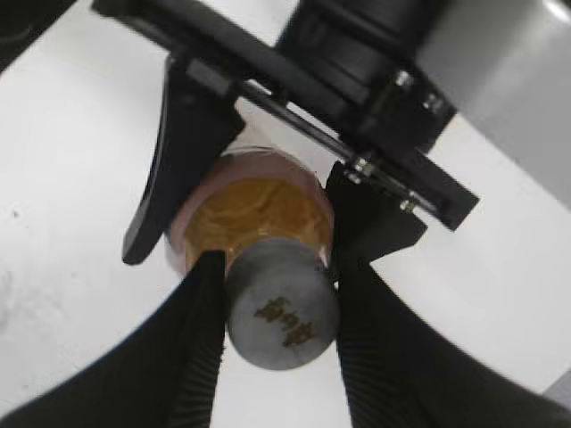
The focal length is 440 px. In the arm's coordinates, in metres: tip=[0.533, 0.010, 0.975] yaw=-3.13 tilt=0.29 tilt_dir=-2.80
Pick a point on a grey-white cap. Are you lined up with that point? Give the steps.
Grey-white cap: pixel (284, 311)
Spot straight below the gripper: (283, 289)
Error right in the image ≈ -0.006 m
Error up in the image ≈ 0.005 m, ignoring height (the point only appears below the landing spot because of the viewpoint)
Image right, in the arm's axes = (cos(yaw), sin(yaw)) = (cos(-3.13), sin(-3.13)) = (-1.000, -0.012)
Image up, in the arm's axes = (-sin(yaw), cos(yaw)) = (0.012, -1.000)
Move = error right × image right + error up × image up = -0.006 × (-1.000, -0.012) + 0.005 × (0.012, -1.000) = (0.006, -0.005) m
New position = tip + move = (0.533, 0.010) + (0.006, -0.005) = (0.539, 0.005) m
Distance to move = √(0.006² + (-0.005)²) = 0.008 m
Lined up (within 0.02 m)? 0.008 < 0.02, so yes
